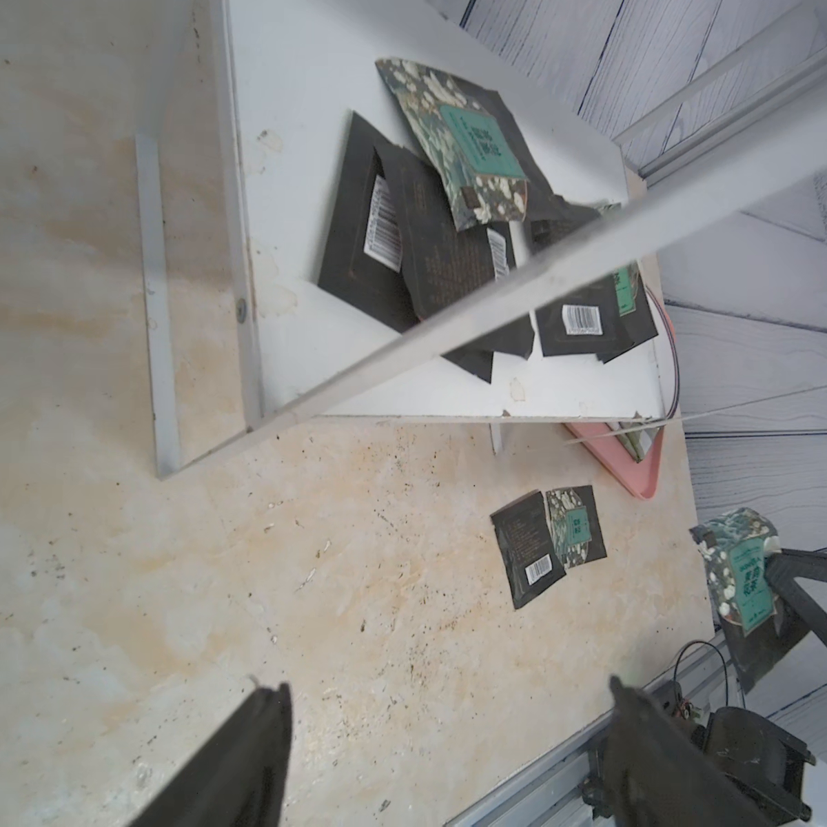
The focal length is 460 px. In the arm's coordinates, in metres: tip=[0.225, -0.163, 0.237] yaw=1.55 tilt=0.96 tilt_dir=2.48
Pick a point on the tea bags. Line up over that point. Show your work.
Tea bags: pixel (391, 244)
Where the gripper would land: (174, 613)
Error right in the picture ≈ 0.024 m
Error up in the picture ≈ 0.140 m
Picture right, in the arm's axes = (cos(yaw), sin(yaw)) = (cos(1.55), sin(1.55)) = (0.021, 1.000)
Picture up, in the arm's axes = (-sin(yaw), cos(yaw)) = (-1.000, 0.021)
Move = error right × picture right + error up × picture up = 0.024 × (0.021, 1.000) + 0.140 × (-1.000, 0.021) = (-0.139, 0.027) m
New position = tip + move = (0.225, -0.163) + (-0.139, 0.027) = (0.086, -0.136) m
Length of the move = √((-0.139)² + 0.027²) = 0.142 m
Already lined up (within 0.02 m)? 0.142 ≥ 0.02, so no
